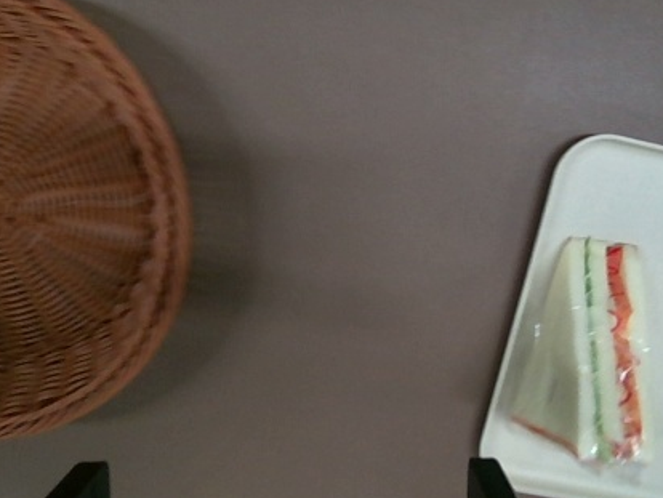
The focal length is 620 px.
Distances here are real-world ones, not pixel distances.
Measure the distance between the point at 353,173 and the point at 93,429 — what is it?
0.270 meters

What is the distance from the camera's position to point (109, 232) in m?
0.422

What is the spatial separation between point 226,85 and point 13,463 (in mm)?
324

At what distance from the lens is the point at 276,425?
46.6 centimetres

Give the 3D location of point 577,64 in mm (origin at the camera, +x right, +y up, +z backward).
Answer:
(161, 121, -390)

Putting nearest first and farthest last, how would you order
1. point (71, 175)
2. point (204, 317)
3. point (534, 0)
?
1. point (534, 0)
2. point (71, 175)
3. point (204, 317)

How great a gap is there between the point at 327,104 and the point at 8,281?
246 mm

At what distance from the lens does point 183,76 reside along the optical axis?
16.12 inches

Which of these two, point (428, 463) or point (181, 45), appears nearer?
point (181, 45)

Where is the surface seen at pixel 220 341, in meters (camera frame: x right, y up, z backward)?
(-0.078, -0.066, -0.453)

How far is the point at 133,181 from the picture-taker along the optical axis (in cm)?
41.4

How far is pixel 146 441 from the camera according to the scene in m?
0.476

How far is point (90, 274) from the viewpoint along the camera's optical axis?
1.412 feet

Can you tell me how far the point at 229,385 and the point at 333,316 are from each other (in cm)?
9.2

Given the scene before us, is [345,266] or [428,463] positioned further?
[428,463]

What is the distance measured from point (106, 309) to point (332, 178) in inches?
6.97

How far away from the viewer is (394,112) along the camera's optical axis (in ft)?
1.333

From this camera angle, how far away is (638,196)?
40.6 cm

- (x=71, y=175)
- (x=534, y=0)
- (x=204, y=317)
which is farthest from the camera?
(x=204, y=317)

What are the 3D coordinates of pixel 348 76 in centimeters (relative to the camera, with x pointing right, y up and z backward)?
(1.1, 11.3, -40.2)

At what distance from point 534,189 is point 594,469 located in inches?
8.57

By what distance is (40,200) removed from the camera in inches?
16.51

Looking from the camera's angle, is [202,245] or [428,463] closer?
[202,245]
